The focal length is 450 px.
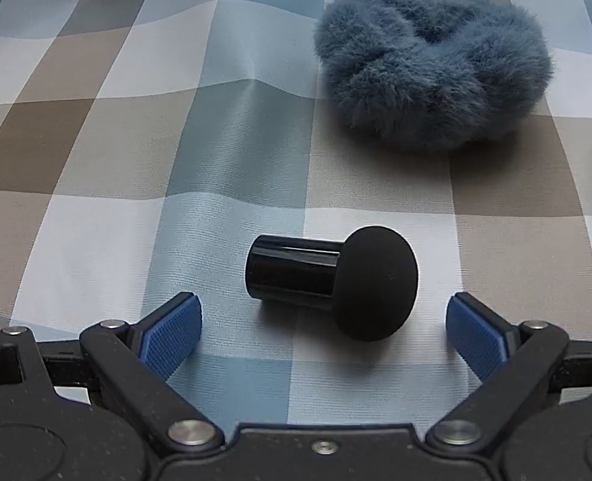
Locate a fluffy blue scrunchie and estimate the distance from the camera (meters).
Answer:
(432, 72), 0.163 meters

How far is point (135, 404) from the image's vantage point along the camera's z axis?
69mm

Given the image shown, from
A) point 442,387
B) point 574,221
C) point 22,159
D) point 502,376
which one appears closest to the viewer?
point 502,376

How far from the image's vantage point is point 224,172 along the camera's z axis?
7.37 inches

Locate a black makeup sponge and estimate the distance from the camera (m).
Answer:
[374, 284], 0.137 m

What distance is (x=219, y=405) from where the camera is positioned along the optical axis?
0.149 meters

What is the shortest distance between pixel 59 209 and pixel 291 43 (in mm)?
146

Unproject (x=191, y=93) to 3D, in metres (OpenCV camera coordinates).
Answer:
(-0.052, -0.071, 0.211)

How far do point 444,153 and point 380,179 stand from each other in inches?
1.34

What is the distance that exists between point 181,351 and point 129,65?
6.95 inches

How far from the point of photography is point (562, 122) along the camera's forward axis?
0.658 ft

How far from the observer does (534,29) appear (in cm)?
16.5

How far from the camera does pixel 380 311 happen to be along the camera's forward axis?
14.0cm

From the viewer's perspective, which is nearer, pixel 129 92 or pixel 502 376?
pixel 502 376

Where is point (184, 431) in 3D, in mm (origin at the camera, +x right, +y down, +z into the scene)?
(-17, 29, 63)

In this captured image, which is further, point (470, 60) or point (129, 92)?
point (129, 92)

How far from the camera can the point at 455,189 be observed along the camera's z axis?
0.608ft

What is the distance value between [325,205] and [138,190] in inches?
3.25

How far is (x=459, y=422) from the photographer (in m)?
0.062
